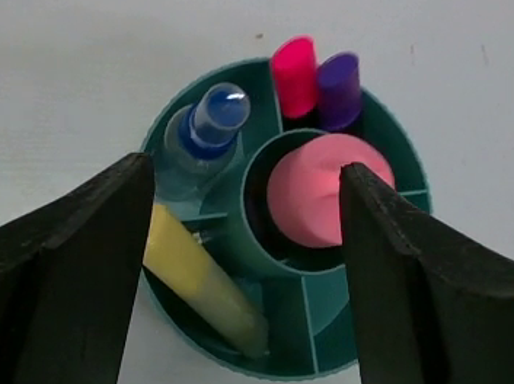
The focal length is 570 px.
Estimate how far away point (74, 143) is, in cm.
33.8
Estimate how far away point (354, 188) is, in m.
0.124
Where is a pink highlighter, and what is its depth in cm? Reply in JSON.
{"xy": [294, 76], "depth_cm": 26.7}
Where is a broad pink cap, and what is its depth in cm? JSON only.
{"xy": [310, 192], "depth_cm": 20.3}
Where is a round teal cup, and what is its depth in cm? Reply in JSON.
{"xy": [296, 362], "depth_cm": 25.4}
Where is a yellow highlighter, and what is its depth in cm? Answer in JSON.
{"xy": [197, 280], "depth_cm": 23.8}
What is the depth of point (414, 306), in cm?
7.4
